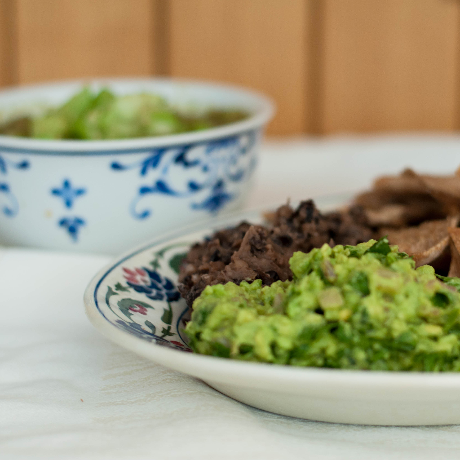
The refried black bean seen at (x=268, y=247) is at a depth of 37.9 centimeters.
